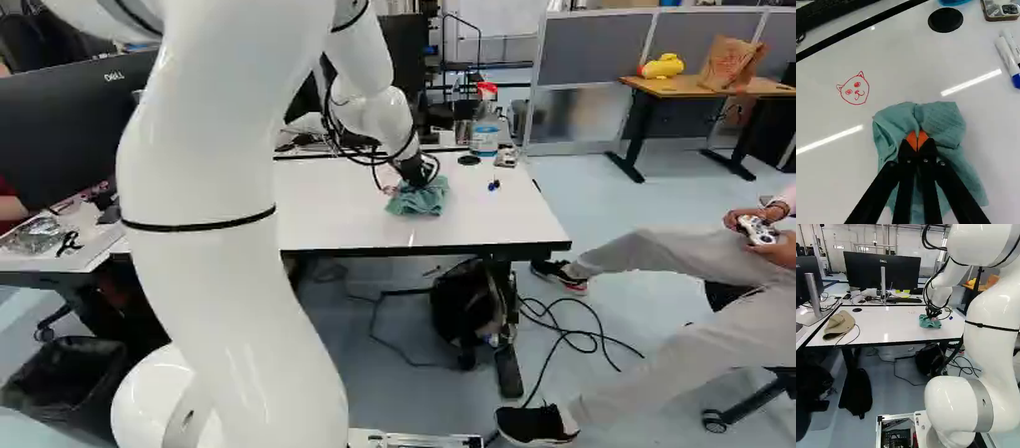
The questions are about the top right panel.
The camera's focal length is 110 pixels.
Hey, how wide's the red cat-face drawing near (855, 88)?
0.072 m.
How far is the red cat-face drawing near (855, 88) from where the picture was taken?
0.274 m.
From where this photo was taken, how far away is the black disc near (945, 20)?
0.288 m.
